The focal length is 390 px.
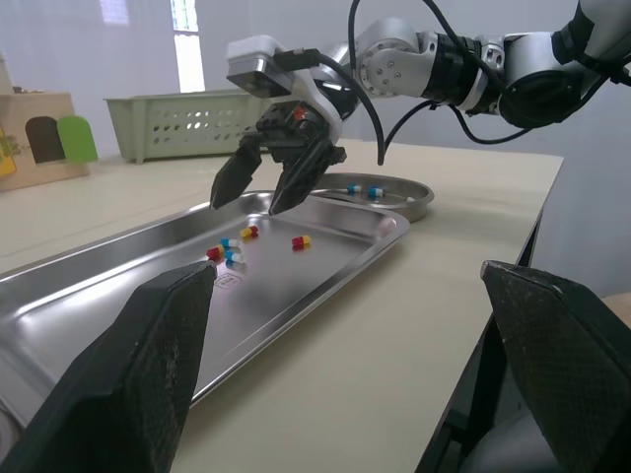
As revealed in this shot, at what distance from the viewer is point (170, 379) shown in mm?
71

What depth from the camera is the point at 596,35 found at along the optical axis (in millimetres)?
295

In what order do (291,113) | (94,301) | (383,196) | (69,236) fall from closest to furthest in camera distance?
(94,301)
(291,113)
(69,236)
(383,196)

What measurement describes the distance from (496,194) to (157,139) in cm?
58.0

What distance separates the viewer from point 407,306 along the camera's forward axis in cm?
25.8

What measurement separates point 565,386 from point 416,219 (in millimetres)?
336

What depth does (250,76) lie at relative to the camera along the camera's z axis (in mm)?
279

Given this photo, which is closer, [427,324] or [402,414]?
[402,414]

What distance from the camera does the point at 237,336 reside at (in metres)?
0.229

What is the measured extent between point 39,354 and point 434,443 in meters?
0.218

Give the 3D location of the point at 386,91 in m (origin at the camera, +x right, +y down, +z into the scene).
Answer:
(0.065, -0.134, 0.356)

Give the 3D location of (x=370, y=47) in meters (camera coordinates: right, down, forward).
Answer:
(0.047, -0.164, 0.336)

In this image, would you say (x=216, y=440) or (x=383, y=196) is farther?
(x=383, y=196)

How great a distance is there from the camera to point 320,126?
32.0 cm

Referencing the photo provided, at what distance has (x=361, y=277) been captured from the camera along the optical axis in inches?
11.58

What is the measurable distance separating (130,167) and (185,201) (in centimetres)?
28.3

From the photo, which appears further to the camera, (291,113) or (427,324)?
(291,113)

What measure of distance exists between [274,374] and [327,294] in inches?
2.17

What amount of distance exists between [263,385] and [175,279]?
132mm

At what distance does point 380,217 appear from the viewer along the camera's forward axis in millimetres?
351

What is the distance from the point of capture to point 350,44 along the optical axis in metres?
0.347

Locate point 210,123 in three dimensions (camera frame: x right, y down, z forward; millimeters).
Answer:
(-196, -209, 718)

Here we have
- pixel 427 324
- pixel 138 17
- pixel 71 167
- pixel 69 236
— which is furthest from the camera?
pixel 138 17
